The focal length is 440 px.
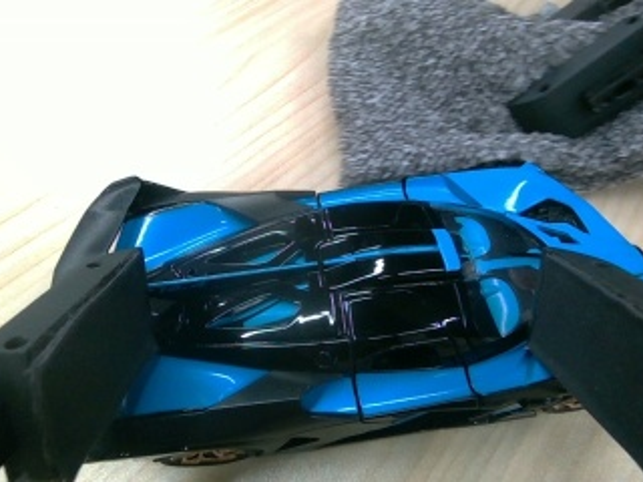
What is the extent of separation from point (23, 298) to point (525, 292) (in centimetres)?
14.2

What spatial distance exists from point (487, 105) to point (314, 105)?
6.8 centimetres

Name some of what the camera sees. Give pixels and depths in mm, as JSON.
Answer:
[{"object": "car", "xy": [344, 332], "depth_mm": 97}]

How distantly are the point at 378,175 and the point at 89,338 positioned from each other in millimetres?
101

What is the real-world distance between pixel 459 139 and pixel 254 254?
3.22 inches

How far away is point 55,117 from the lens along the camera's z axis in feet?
0.567

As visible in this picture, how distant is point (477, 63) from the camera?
146 mm

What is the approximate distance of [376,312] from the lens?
3.91 inches

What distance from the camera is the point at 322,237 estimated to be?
10.8 cm

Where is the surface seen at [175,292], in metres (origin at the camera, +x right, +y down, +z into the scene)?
(-0.033, 0.012, 0.098)

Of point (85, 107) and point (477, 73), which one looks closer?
point (477, 73)

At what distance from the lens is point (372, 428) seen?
102 millimetres

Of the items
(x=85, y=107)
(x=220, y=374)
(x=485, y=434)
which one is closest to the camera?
(x=220, y=374)

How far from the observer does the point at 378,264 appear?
0.104m

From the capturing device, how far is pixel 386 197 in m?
0.121

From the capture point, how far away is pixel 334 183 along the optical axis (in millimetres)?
158

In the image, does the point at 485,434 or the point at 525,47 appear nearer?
the point at 485,434

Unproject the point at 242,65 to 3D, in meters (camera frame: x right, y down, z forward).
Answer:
(-0.036, -0.079, 0.195)
